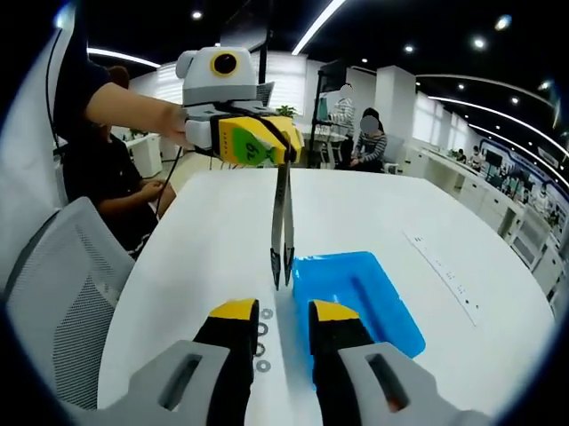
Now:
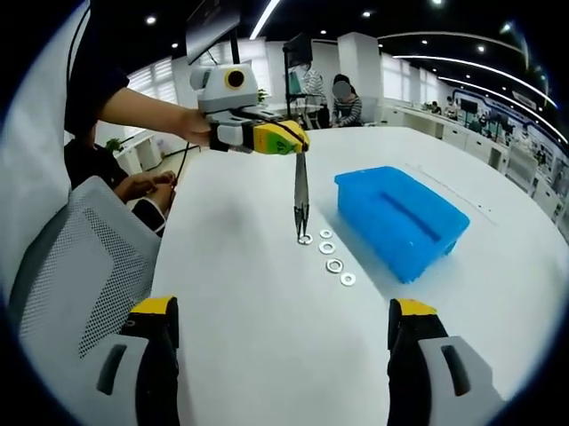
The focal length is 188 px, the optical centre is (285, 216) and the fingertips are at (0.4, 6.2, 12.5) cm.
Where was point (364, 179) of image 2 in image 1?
[330, 264]
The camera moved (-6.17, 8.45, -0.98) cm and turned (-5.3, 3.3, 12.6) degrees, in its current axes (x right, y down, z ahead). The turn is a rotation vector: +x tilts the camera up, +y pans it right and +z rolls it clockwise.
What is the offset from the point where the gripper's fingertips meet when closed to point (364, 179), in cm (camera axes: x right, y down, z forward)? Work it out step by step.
Same point in image 1: (330, 264)
Lens distortion: too large to triangulate
Depth by eye: about 26.1 cm
Right of the camera: about 11.7 cm
Down from the camera: about -5.5 cm
Offset = (right, down, depth) - fingertips = (11.7, -5.5, 26.1) - (0.4, 6.2, 12.5) = (11.3, -11.7, 13.6) cm
Between the fingers? no
